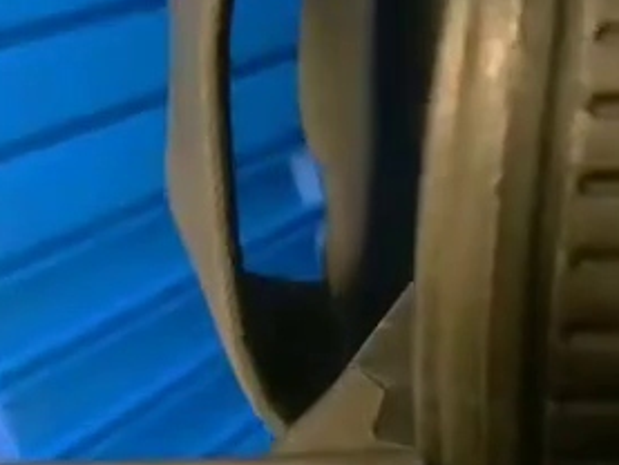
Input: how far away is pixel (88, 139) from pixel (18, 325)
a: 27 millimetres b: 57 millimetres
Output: b
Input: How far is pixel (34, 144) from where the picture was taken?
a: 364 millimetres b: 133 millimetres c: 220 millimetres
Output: c
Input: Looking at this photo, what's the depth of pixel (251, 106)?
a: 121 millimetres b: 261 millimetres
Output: b
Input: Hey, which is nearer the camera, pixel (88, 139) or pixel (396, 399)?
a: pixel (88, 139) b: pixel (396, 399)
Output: b
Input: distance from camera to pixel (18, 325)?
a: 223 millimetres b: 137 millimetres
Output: a
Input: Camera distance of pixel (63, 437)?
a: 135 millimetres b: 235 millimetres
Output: b
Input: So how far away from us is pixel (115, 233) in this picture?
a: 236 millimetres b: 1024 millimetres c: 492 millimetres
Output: a
